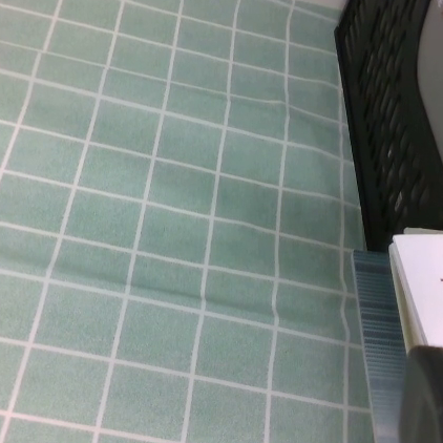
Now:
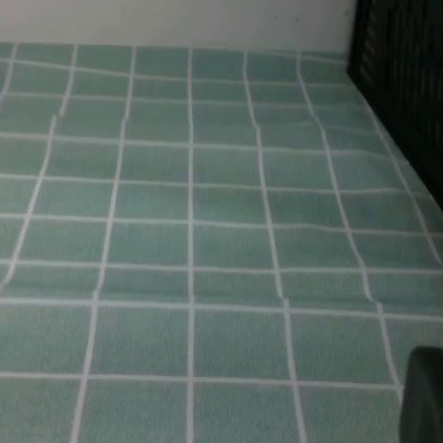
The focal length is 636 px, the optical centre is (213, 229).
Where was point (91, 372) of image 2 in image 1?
[35, 341]
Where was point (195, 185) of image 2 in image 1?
[158, 159]
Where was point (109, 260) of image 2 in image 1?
[66, 232]
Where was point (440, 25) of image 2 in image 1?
[408, 65]
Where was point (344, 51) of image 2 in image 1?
[338, 10]
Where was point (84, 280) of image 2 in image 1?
[42, 248]
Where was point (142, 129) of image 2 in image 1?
[121, 81]
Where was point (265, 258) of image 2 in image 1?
[199, 252]
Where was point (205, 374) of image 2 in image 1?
[125, 357]
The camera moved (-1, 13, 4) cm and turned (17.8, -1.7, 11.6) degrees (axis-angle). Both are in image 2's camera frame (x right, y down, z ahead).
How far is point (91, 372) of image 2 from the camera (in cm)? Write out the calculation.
Same point in image 1: (35, 341)
Lens distortion: small
Without the rotation = (35, 341) rotated by (-17.8, 1.7, -11.6) degrees = (85, 599)
Parallax in y = 599 - 372 = 227 px
Pixels from centre = 599 - 229 = 370 px
Depth = (focal length · move down - pixels from centre · move ahead) / parallax = (636 · 13 - 370 · 4) / 227 = (8268 - 1480) / 227 = 6788 / 227 = 29.9 cm
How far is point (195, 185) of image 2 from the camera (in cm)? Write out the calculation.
Same point in image 1: (158, 159)
Lens distortion: small
Without the rotation = (158, 159) rotated by (-17.8, 1.7, -11.6) degrees = (183, 368)
Parallax in y = 368 - 185 = 183 px
Pixels from centre = 368 - 229 = 139 px
Depth = (focal length · move down - pixels from centre · move ahead) / parallax = (636 · 13 - 139 · 4) / 183 = (8268 - 556) / 183 = 7712 / 183 = 42.1 cm
